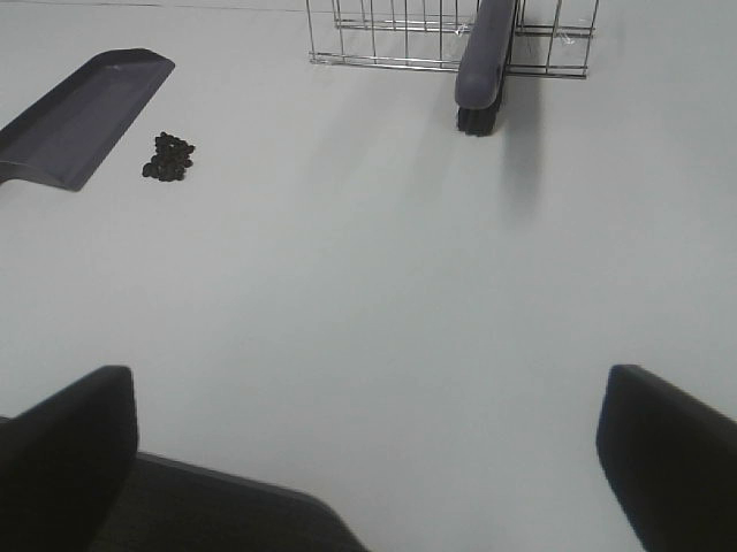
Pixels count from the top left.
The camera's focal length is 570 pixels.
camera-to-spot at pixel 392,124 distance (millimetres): 562
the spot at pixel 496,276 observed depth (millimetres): 436
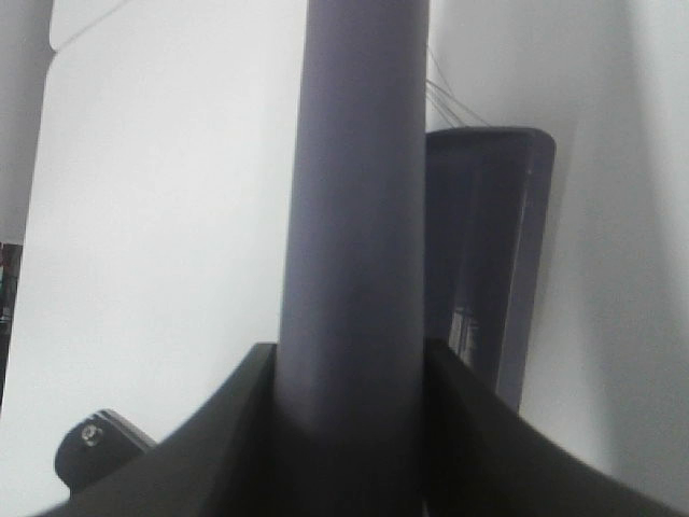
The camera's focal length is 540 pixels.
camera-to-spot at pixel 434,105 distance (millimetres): 257
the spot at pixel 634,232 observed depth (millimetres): 194
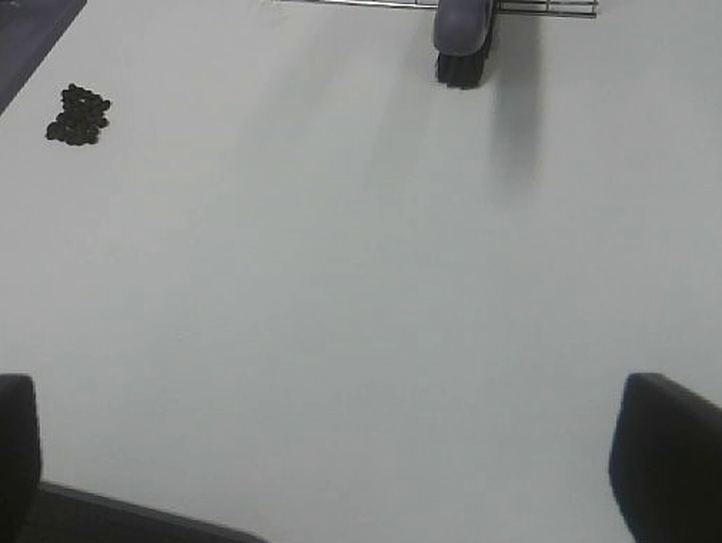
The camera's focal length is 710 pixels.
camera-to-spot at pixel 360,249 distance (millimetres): 451
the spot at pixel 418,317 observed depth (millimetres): 418
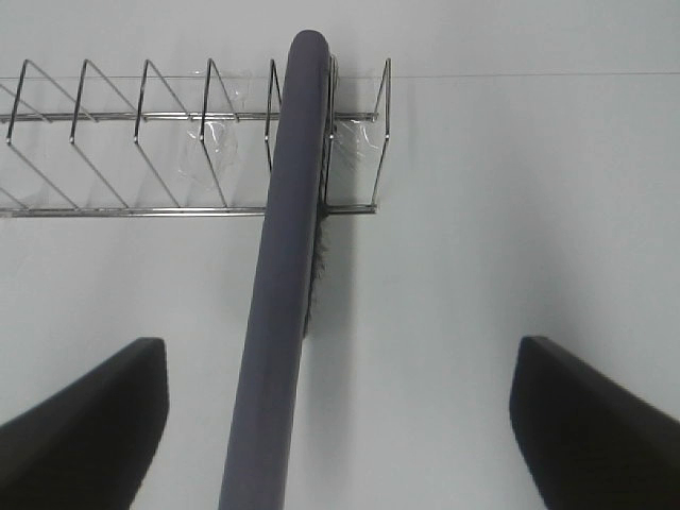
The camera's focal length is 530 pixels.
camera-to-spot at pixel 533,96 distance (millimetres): 450
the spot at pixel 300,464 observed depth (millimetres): 360
